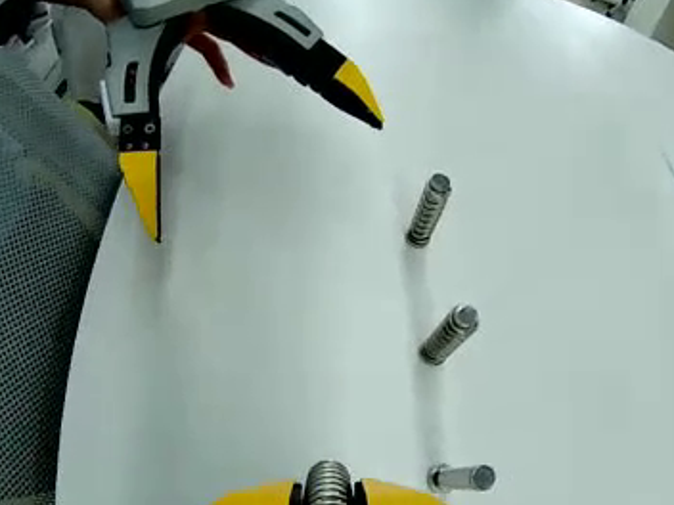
Measured from the camera, the farther of the spot at pixel (267, 450) and the spot at pixel (613, 295) is the spot at pixel (613, 295).
Of the two, the spot at pixel (288, 469) and the spot at pixel (113, 329), the farther is the spot at pixel (113, 329).
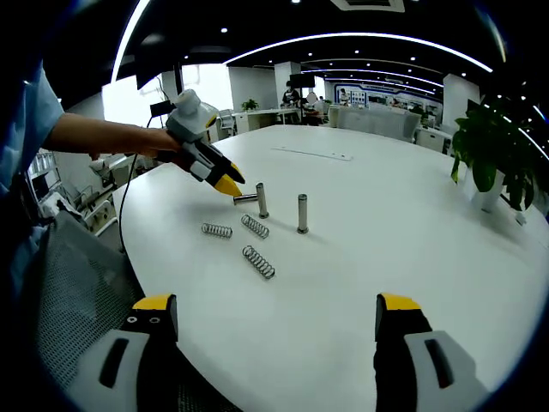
Measured from the camera, the farther of the spot at pixel (162, 87) and the spot at pixel (178, 98) is the spot at pixel (162, 87).
Of the two, the spot at pixel (336, 222) and the spot at pixel (370, 98), the farther is the spot at pixel (370, 98).
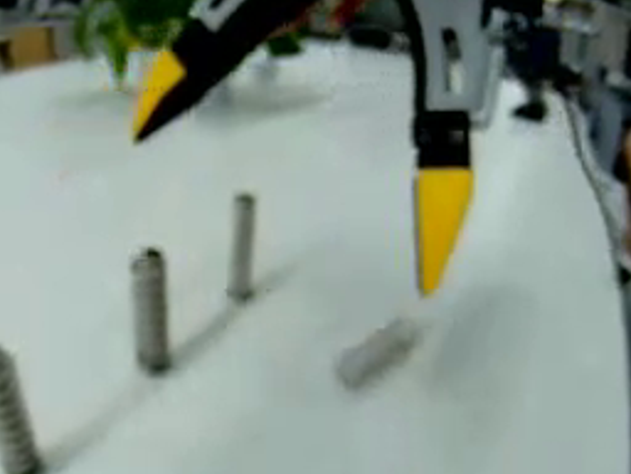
Measured from the camera, the farther of the spot at pixel (430, 50) and the spot at pixel (324, 285) is the spot at pixel (324, 285).
Of the two, the spot at pixel (1, 102) and the spot at pixel (331, 216), the farther is the spot at pixel (1, 102).
